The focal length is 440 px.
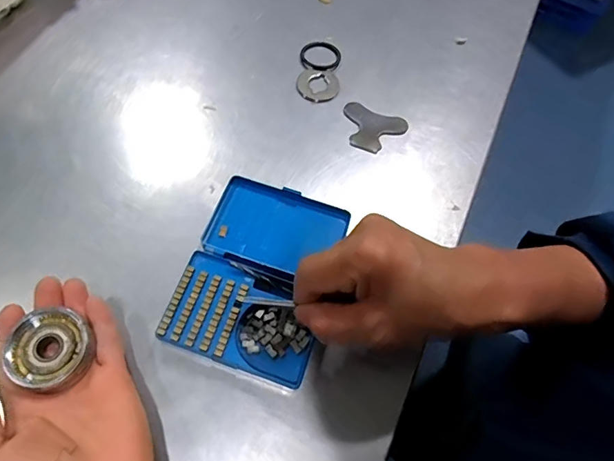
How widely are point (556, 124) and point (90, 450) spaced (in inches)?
79.18

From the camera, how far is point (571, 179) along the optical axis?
196.2 cm

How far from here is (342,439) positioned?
11.88 inches

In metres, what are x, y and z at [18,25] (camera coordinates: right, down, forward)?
(-0.304, -0.217, 0.443)

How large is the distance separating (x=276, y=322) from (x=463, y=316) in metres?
0.14

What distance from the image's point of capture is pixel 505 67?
0.49 m

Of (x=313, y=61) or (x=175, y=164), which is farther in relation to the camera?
(x=175, y=164)

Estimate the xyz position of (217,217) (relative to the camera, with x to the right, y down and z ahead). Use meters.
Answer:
(-0.072, -0.010, 0.351)

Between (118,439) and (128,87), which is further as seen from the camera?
(128,87)

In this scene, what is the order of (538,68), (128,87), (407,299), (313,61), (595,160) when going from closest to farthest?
(407,299) → (313,61) → (128,87) → (538,68) → (595,160)

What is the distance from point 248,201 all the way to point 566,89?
1760 millimetres

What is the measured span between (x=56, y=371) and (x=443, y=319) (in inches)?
8.87

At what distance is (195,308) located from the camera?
0.30 meters

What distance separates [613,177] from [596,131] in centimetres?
21.9

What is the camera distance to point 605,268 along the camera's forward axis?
11.90 inches

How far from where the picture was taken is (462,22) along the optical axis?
1.650 feet

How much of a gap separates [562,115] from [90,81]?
5.957ft

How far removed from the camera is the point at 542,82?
1.72 meters

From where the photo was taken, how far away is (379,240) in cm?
23.5

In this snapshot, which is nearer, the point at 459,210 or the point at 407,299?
the point at 407,299

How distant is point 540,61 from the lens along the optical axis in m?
1.66

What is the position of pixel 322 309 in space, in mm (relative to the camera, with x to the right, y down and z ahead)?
(8, 46, 259)

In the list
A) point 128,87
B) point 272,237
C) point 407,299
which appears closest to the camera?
point 407,299
